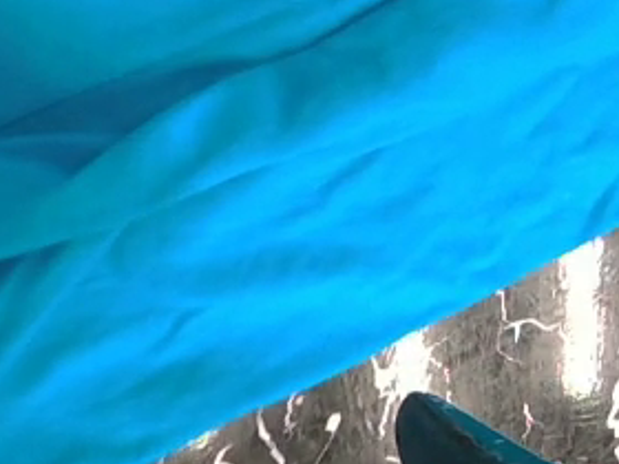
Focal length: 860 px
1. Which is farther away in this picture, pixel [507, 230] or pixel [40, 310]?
pixel [507, 230]
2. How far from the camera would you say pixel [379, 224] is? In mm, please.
235
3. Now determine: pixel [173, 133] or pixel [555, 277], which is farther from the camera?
pixel [555, 277]
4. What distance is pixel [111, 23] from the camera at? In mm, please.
173
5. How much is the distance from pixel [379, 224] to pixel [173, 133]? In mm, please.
75
